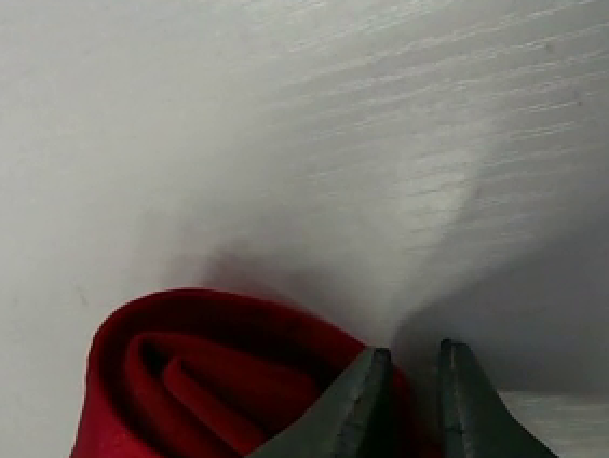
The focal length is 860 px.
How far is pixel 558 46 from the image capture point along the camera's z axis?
11.0 centimetres

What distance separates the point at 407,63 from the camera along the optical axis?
12.3 cm

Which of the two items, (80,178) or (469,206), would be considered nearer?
(469,206)

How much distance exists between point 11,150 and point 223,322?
0.054 meters

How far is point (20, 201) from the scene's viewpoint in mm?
182

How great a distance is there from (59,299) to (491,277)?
102mm

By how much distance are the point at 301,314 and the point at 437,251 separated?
32mm

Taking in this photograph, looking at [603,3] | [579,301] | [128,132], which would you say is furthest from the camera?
[128,132]

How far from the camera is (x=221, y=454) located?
154 millimetres

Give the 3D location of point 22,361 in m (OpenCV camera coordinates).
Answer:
(-0.066, 0.032, 0.215)

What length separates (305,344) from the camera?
15.7 cm

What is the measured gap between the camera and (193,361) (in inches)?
6.22

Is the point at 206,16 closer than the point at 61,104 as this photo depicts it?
Yes

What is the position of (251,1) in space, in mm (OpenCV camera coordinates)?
(-7, -34, 130)

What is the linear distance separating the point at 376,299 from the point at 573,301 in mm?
35

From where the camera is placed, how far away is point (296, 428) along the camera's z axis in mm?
105

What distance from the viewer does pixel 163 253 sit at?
0.170 metres

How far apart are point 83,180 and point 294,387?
5.6 centimetres

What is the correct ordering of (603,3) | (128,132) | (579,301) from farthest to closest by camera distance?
(128,132)
(579,301)
(603,3)

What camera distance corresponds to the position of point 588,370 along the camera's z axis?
135mm

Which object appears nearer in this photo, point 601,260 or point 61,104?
point 601,260

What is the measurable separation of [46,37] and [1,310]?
78 mm

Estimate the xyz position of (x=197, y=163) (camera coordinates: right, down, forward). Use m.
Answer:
(-0.018, -0.011, 0.153)
